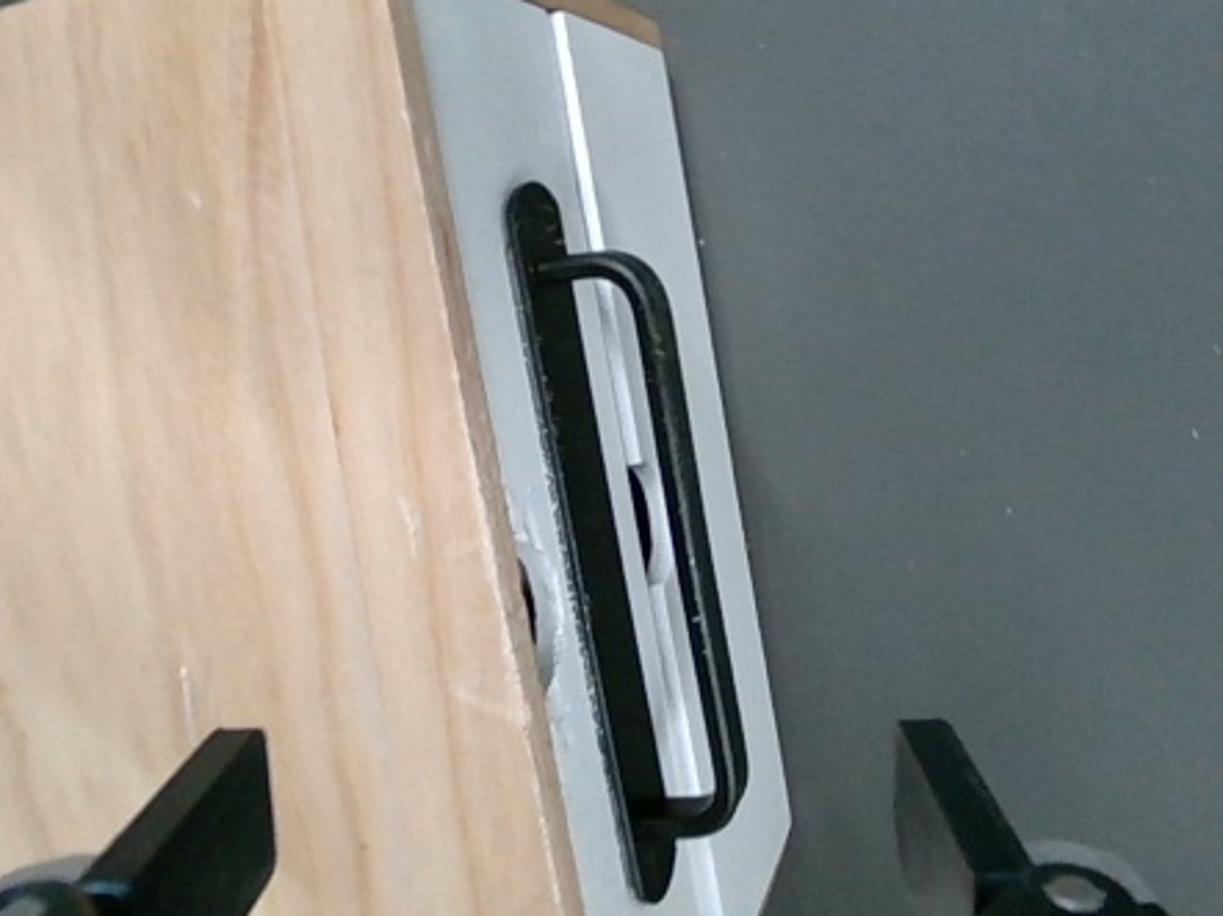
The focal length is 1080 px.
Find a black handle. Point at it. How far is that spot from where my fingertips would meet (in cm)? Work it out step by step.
Where the fingertips would meet: pixel (586, 793), depth ~ 16.4 cm
Black handle: pixel (654, 817), depth ~ 30.5 cm
Ahead = object depth - fingertip depth = 30.5 - 16.4 = 14.1 cm
Right of the fingertips ~ 1.1 cm
Down from the fingertips ~ 6.0 cm
Total distance = sqrt(ahead**2 + right**2 + down**2) = sqrt(14.1**2 + 1.1**2 + 6.0**2) = 15.4 cm
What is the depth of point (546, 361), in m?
0.279
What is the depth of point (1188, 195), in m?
0.380
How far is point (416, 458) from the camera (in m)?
0.249
